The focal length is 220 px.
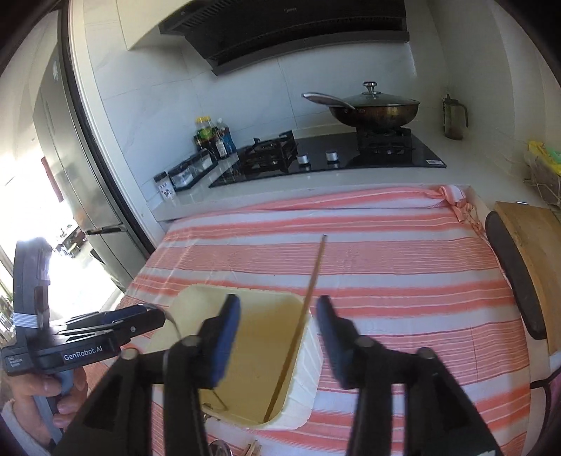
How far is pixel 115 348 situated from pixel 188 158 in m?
0.888

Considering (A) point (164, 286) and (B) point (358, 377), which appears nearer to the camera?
(B) point (358, 377)

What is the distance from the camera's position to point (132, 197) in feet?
2.120

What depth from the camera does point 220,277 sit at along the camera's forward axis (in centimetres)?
42.0

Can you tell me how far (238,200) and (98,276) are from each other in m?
3.021

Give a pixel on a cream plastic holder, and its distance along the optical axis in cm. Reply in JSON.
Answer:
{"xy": [309, 347], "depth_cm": 16.5}

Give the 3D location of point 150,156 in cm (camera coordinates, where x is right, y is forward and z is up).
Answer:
(-50.4, 70.8, 34.3)

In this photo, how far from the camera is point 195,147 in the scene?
946 millimetres

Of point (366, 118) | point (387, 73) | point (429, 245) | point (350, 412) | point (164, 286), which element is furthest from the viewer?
point (387, 73)

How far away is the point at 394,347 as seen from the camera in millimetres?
224

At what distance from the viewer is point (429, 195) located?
37.9cm

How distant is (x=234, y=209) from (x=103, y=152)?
53.3 cm

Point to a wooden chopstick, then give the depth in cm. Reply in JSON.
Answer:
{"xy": [309, 291], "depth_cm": 33.7}

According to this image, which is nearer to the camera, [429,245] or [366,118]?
[429,245]

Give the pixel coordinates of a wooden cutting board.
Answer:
(529,253)

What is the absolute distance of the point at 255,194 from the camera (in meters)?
0.552

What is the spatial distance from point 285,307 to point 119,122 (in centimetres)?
84.4

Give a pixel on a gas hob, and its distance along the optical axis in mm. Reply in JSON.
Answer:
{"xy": [330, 154], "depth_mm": 567}

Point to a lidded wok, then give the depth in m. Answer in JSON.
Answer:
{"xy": [379, 109], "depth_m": 0.455}

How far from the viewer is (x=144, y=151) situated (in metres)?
0.676

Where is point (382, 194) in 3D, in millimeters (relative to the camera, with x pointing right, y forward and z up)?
(230, 420, 105)

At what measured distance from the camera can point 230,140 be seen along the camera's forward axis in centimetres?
101.2
